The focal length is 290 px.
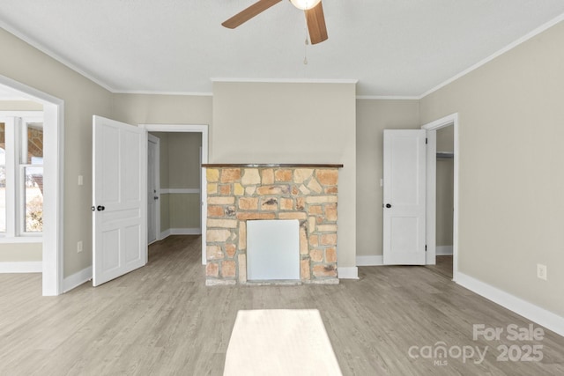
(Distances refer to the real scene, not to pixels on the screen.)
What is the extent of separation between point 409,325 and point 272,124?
2.67m

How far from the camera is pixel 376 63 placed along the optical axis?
10.8 ft

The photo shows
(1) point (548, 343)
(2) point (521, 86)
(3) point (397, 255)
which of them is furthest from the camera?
(3) point (397, 255)

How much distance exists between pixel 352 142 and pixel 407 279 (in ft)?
6.24

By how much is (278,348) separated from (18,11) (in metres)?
3.33

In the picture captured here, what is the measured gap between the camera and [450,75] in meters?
3.62

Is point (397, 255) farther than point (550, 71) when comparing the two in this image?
Yes

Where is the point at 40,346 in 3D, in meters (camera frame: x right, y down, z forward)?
(-1.81, 1.19, 2.21)

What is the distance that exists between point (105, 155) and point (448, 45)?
157 inches

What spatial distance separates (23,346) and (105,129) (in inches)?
93.7

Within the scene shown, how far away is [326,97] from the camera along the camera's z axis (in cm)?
382

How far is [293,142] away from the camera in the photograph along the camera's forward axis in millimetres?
3816

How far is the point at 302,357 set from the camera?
6.77 feet

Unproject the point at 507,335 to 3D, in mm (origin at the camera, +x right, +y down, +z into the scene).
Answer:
(1824, 1199, 2377)

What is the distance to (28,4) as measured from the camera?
2254 mm

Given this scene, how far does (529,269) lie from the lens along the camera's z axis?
105 inches

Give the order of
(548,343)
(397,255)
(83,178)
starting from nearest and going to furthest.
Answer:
(548,343) → (83,178) → (397,255)

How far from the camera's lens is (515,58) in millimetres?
2816

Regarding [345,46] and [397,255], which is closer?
[345,46]

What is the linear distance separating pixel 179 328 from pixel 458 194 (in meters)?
3.43

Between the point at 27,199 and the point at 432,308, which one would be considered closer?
the point at 432,308

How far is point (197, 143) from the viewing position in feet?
22.3

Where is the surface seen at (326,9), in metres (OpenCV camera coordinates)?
(0.35, -1.39, 2.28)
